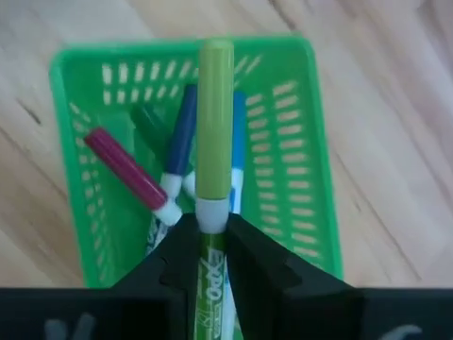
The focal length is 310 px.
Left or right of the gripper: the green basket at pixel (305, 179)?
Right.
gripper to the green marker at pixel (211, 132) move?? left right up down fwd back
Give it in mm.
3 mm to the left, 35 mm up, 8 mm back.
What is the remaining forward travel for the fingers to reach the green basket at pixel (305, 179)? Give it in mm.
45 mm.
